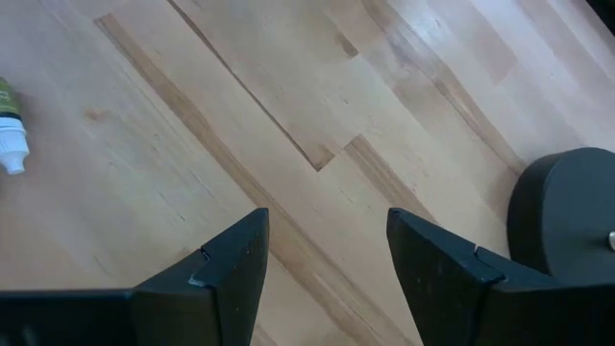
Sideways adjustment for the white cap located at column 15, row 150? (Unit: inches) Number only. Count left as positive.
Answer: +6
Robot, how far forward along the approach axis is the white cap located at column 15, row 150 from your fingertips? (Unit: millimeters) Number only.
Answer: 44
